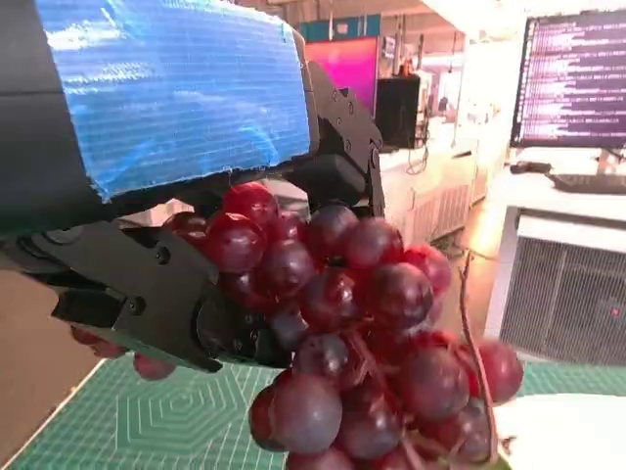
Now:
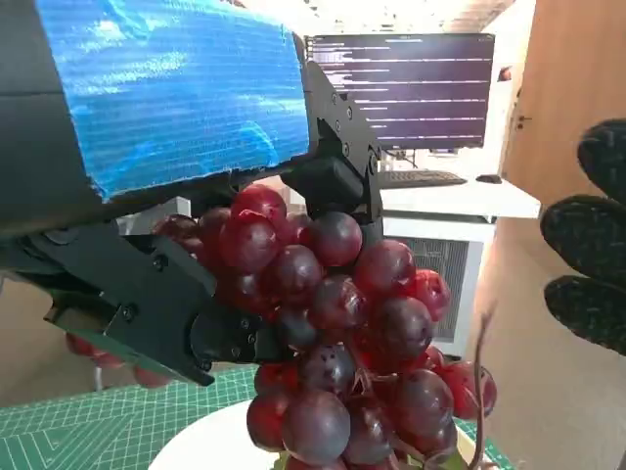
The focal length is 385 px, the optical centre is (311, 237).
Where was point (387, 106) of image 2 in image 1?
[621, 96]
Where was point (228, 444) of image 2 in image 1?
[530, 438]
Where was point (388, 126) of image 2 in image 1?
[620, 120]
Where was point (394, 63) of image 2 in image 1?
out of view
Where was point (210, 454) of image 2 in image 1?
[514, 444]
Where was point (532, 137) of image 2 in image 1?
out of view
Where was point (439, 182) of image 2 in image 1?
out of view
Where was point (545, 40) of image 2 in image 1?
out of view
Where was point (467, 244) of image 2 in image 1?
out of view
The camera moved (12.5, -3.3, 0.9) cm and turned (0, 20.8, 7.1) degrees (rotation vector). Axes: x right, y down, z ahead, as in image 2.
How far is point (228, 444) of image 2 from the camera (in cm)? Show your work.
In image 1: (530, 438)
Lens distortion: small
Corrected for the turn = (530, 438) rotated by (0, -20.8, -7.1) degrees = (390, 395)
Shift in x = 390 - 228 = 162 px
Pixels from centre = 390 - 311 = 79 px
Depth = (focal length · move right - pixels from centre · move ahead) / shift = (385 · 12.5 - 79 · 0.9) / 162 = (4812.5 - 71.1) / 162 = 4741.4 / 162 = 29.3 cm
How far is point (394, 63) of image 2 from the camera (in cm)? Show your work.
In image 1: out of view, so can't triangulate
Estimated depth ≈ 119.6 cm
